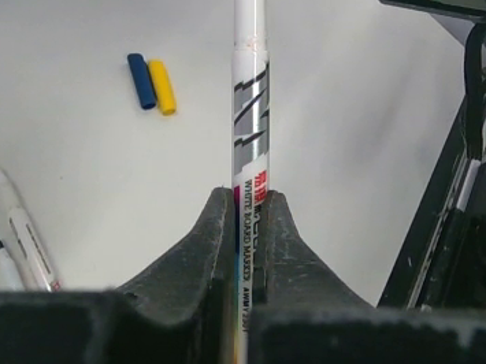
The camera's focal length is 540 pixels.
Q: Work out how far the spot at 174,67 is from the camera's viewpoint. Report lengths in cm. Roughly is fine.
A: 41
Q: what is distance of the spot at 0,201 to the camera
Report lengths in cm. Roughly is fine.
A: 31
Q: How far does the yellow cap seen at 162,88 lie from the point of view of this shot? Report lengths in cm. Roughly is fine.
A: 39
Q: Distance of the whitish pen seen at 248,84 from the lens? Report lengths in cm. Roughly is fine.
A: 13
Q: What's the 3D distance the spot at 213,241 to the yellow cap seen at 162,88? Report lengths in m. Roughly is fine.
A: 0.29
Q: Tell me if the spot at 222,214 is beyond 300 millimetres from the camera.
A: No
